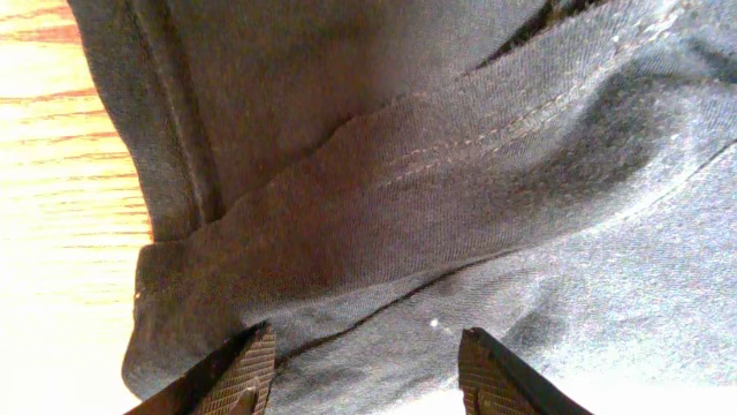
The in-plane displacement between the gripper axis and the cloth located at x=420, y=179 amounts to 0.5 in to the right and 1.5 in up.
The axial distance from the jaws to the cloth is 0.7 in.
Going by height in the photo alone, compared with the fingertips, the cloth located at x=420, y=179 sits higher.
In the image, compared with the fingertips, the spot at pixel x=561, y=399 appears lower.
